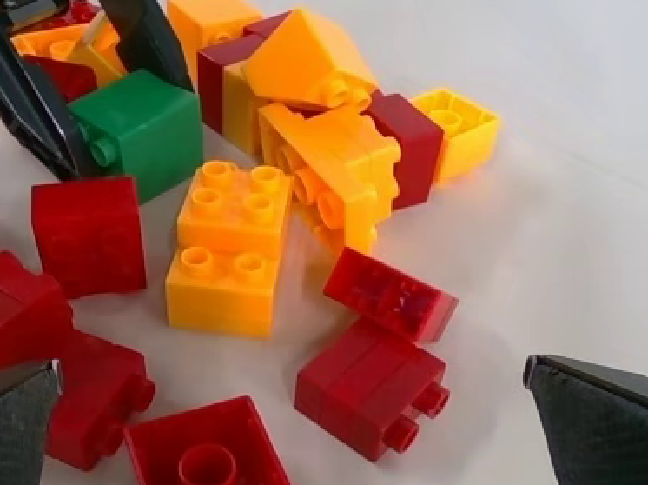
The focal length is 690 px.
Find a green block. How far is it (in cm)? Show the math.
Location: (141, 122)
Endpoints: (94, 159), (198, 106)
Apparent size = sqrt((198 - 94)^2 + (159 - 106)^2) = 117 px
Actual size: about 4.2 cm
Depth = focal length * actual size / apparent size = 690 * 4.2 / 117 = 24.8 cm
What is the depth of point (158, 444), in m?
0.156
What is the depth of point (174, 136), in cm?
24.0
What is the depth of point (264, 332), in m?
0.204
